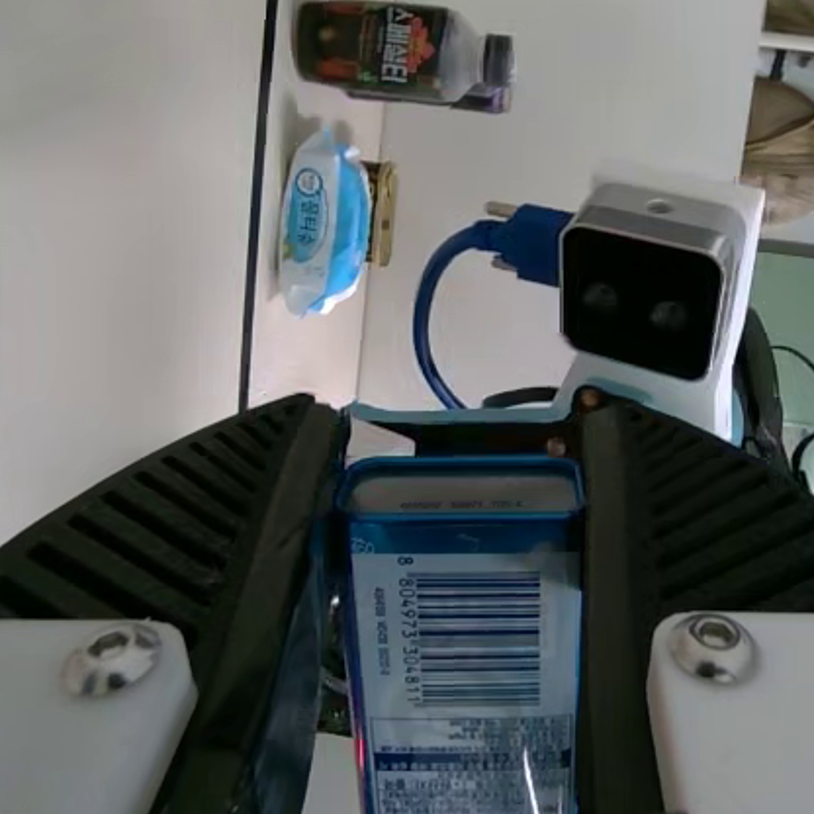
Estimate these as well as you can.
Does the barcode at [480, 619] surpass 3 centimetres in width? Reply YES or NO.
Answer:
NO
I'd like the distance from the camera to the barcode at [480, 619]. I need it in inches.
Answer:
roughly 4.3 inches
